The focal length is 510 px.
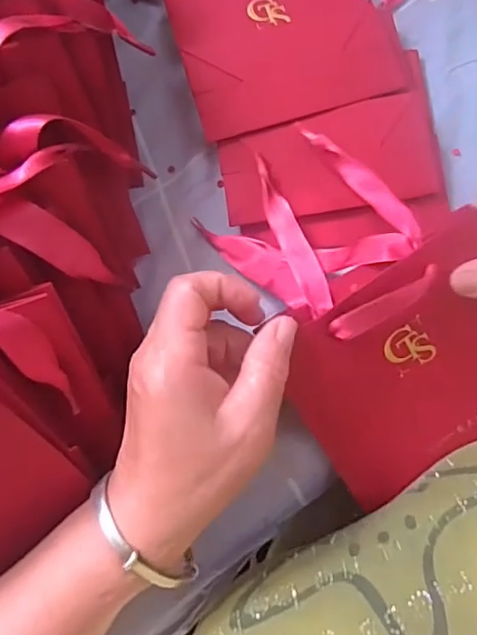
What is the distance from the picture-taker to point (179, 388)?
23.4 cm

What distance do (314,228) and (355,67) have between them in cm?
11.3

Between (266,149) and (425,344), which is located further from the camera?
(266,149)

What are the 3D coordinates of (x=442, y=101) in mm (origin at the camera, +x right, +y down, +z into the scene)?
(146, -155, 334)

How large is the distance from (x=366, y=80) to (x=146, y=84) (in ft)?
0.510

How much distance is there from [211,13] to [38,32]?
14.0 cm

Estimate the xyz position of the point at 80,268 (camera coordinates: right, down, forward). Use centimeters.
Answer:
(-7.8, -2.8, 26.3)

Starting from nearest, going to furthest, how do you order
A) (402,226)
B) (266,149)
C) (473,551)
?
(473,551) → (402,226) → (266,149)

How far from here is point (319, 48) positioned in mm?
315

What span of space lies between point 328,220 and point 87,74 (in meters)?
0.168

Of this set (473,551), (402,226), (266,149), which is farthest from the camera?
(266,149)

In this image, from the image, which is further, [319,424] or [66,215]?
[319,424]

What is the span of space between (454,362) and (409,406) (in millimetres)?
36

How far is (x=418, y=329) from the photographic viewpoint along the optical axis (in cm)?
28.2

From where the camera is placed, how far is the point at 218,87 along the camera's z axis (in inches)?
12.50

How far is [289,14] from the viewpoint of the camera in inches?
12.91

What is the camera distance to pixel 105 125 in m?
0.289

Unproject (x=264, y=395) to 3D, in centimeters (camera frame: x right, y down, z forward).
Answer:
(1.3, 3.2, 24.3)

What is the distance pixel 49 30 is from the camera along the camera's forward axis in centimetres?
24.7

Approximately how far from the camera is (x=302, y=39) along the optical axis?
319mm

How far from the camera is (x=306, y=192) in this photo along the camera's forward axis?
0.321m

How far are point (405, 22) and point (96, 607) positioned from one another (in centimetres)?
39.4

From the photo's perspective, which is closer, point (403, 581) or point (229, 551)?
point (403, 581)
